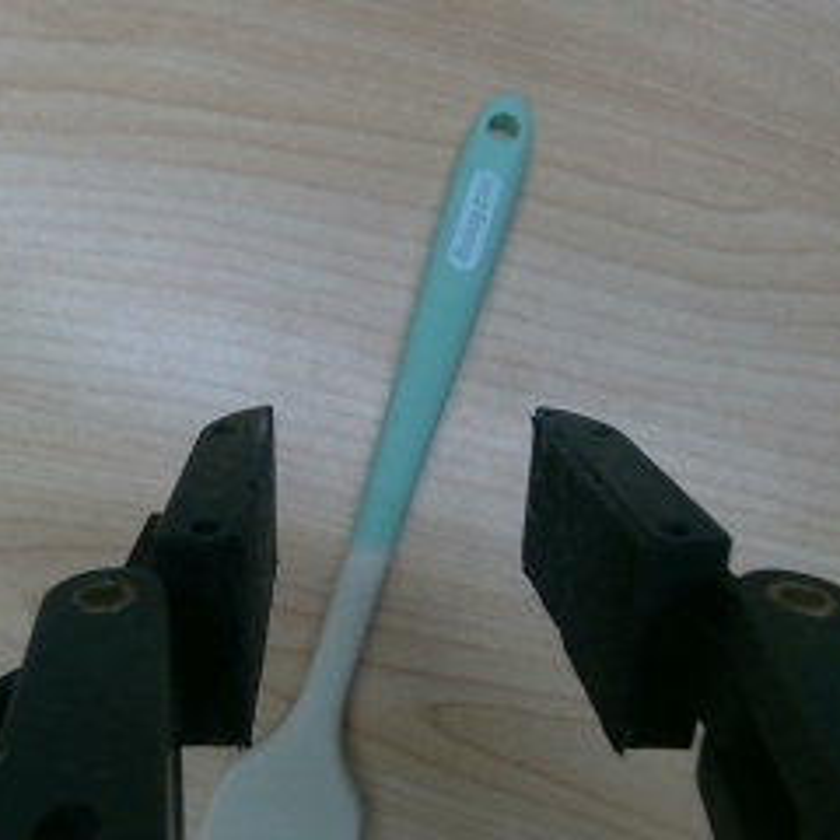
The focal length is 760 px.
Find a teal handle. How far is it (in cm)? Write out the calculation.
Location: (495, 148)
Opposite edges: (371, 546), (513, 99)
Span in the image = sqrt((513 - 371)^2 + (546 - 99)^2) = 469 px
Physical span: about 10.9 cm
Depth = focal length * physical span / span in the image = 760 * 10.9 / 469 = 17.7 cm
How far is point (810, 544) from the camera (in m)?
0.168
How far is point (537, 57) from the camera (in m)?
0.184
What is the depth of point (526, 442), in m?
0.171
